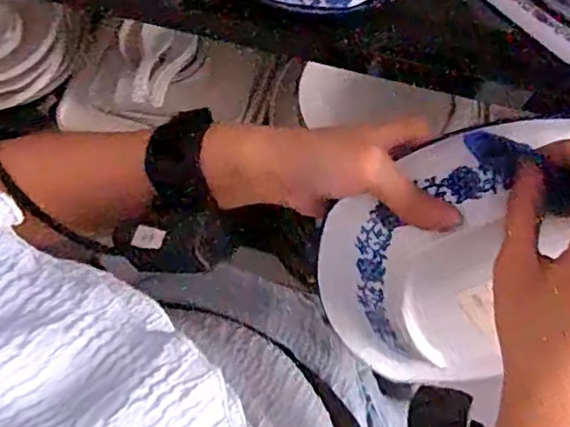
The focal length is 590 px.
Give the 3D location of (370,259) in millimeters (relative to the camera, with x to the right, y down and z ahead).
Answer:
(49, 26, 335)

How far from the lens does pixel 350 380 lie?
1.491ft

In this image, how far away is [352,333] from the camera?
38.9 centimetres

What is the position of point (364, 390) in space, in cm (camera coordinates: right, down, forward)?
(6.2, 13.3, 46.3)

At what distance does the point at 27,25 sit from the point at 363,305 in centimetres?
76.7

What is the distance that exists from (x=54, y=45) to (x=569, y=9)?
29.14 inches

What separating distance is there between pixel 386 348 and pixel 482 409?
0.256ft

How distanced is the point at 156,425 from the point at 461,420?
0.174 m

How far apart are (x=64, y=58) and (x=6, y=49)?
8.1cm

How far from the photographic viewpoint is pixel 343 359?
0.460 m

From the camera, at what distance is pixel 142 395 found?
0.238m

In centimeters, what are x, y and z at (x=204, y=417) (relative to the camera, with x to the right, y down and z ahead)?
(-3.1, 8.2, 25.7)

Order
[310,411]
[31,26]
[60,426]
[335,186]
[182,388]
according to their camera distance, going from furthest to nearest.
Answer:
[31,26], [310,411], [335,186], [182,388], [60,426]

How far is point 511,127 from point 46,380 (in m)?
0.232

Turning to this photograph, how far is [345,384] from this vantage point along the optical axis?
1.473 ft

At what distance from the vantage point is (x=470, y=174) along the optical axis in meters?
0.301

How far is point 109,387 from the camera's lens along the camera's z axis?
241 millimetres

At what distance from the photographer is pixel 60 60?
3.013ft

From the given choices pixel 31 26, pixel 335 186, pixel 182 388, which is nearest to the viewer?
pixel 182 388

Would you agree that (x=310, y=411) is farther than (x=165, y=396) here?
Yes

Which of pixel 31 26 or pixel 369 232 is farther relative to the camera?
pixel 31 26

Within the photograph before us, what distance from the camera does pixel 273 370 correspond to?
15.62 inches

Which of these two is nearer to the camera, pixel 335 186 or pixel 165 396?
pixel 165 396
